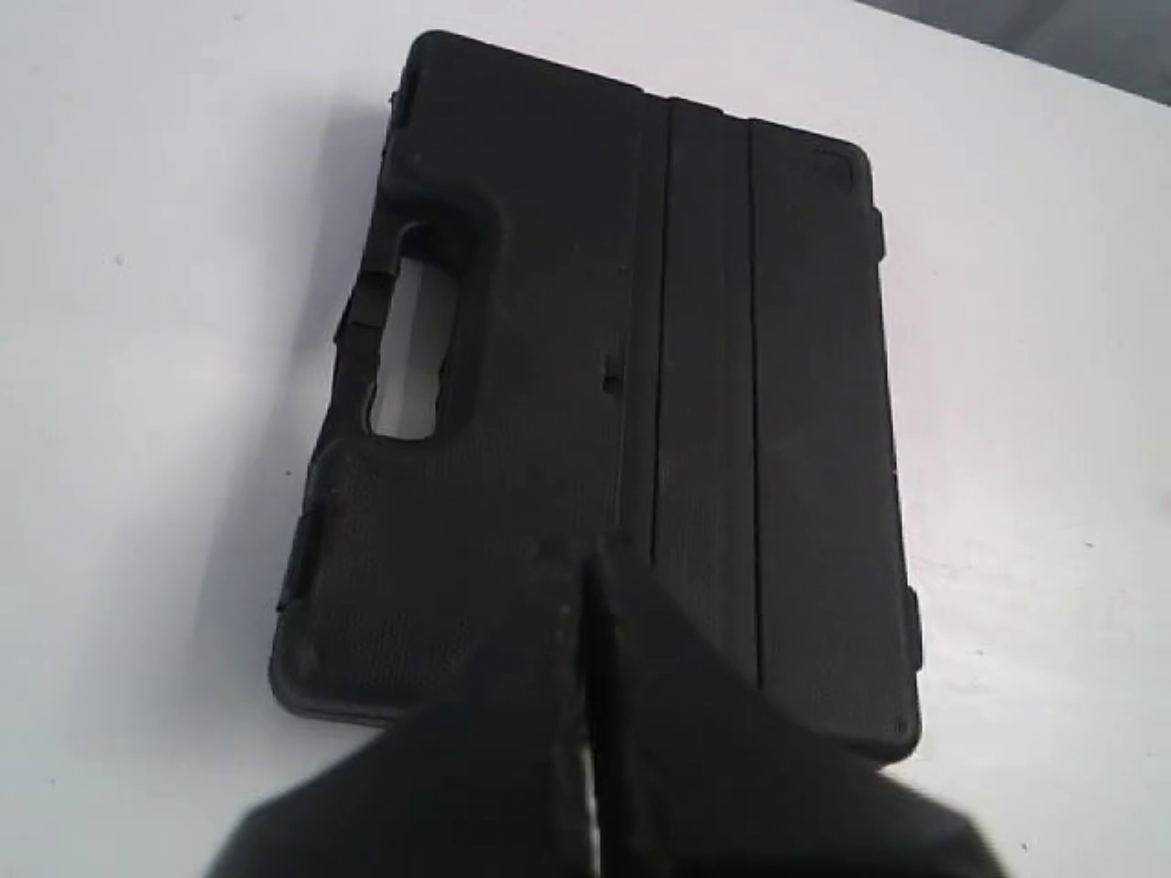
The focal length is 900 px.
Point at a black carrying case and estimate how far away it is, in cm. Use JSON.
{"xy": [665, 366], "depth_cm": 33.8}
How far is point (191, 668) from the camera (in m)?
0.31
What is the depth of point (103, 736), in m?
0.29
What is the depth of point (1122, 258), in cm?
51.8
